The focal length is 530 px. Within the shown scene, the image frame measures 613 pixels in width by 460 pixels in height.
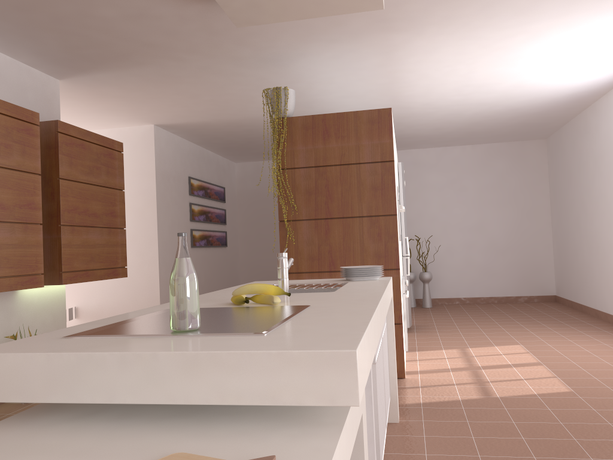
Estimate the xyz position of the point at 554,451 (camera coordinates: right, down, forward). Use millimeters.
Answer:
(1135, 1017, 2435)

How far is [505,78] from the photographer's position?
5.00 metres

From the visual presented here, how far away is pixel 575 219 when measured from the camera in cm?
696

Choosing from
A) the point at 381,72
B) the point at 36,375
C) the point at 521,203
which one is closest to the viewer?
the point at 36,375

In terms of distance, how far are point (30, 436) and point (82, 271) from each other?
10.8 ft

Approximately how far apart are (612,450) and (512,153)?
6.49 m

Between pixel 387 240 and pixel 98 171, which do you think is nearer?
pixel 387 240

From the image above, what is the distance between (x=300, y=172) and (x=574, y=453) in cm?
254

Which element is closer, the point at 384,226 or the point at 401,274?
the point at 384,226

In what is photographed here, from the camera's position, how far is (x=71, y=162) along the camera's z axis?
4.00 m

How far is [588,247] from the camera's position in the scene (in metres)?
6.53

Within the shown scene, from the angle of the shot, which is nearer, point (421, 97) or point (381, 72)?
point (381, 72)

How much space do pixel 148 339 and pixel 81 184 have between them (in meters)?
3.30

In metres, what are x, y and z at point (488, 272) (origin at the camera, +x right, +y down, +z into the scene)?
(2.84, 0.67, 8.29)

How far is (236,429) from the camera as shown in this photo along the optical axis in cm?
101

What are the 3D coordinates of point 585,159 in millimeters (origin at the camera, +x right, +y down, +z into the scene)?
(3400, -866, 6478)

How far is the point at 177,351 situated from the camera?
1.01 meters

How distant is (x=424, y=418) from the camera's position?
2.97 m

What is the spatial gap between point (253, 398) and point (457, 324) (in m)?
5.68

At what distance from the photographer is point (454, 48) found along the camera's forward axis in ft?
13.7

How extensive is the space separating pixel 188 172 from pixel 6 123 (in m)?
3.75

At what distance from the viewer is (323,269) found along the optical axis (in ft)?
13.2

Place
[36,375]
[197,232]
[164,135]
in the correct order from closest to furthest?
[36,375]
[164,135]
[197,232]
